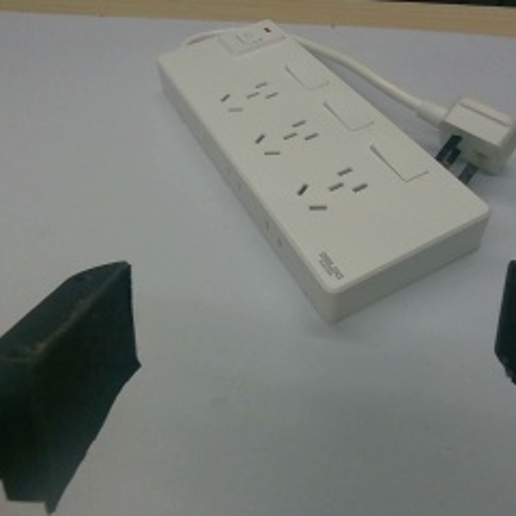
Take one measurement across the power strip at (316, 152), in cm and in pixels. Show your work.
Physical size: about 8.7 cm
Opposite edges: (244, 204), (376, 111)
Size in the image = sqrt((376 - 244)^2 + (204 - 111)^2) = 161 px
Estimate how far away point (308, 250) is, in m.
0.199
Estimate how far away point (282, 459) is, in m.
0.171
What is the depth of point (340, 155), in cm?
23.2
